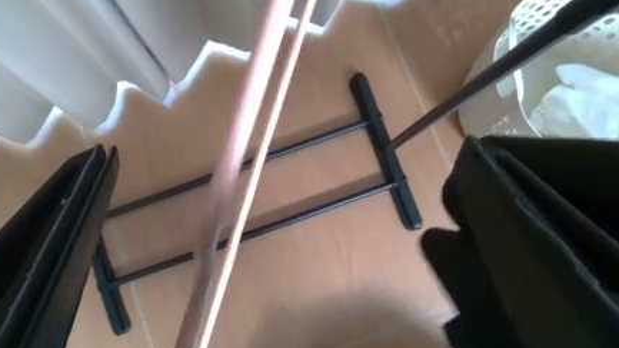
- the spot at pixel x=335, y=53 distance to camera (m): 1.23
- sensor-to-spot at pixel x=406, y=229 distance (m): 1.18
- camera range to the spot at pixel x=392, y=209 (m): 1.18
